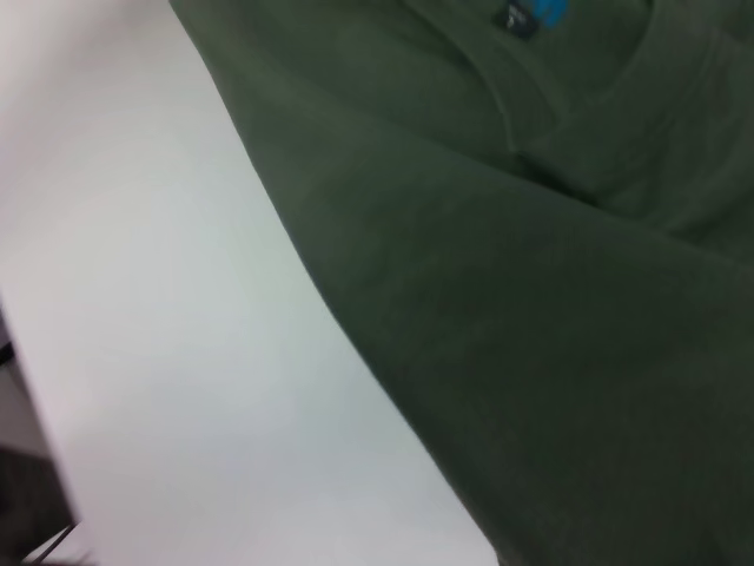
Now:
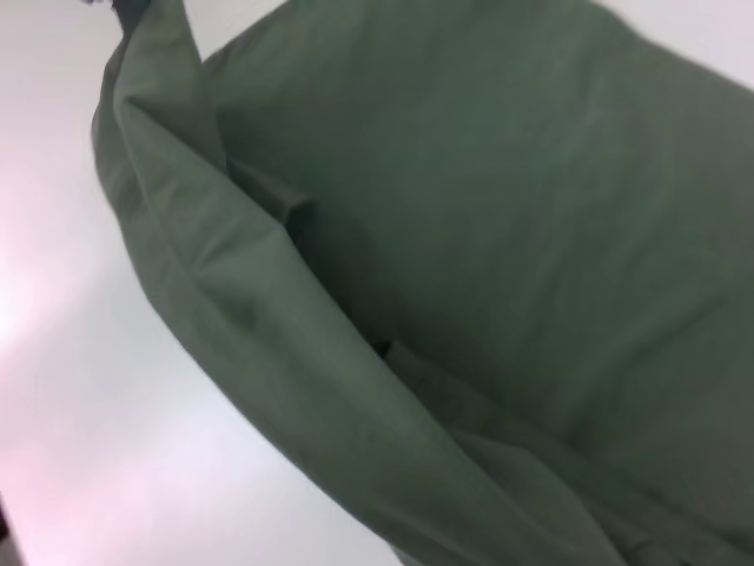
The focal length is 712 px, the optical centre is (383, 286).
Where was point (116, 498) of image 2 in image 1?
[127, 304]
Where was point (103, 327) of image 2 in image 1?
[123, 101]
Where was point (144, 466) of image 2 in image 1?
[163, 271]
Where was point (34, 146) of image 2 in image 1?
out of view
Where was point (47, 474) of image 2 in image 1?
[50, 269]
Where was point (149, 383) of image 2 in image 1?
[174, 173]
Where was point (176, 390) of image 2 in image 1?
[206, 185]
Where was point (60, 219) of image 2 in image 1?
out of view
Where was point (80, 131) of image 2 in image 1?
out of view
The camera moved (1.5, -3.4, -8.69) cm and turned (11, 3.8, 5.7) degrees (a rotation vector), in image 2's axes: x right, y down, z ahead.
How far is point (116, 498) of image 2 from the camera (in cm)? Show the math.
Match in image 1: (127, 304)
Lens distortion: small
Without the rotation = (127, 304) rotated by (-11, -3.8, -5.7) degrees = (75, 475)
Shift in x = 75 - 116 = -41 px
Pixels from centre = 75 - 383 = -308 px
Depth = (focal length * move right - pixels from centre * move ahead) / shift = (712 * 1.5 - (-308) * (-8.69)) / (-41) = (1068 - 2676.52) / (-41) = -1608.52 / (-41) = 39.2 cm
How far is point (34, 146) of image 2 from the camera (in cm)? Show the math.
Match in image 1: out of view, so can't triangulate
Depth: about 57.5 cm
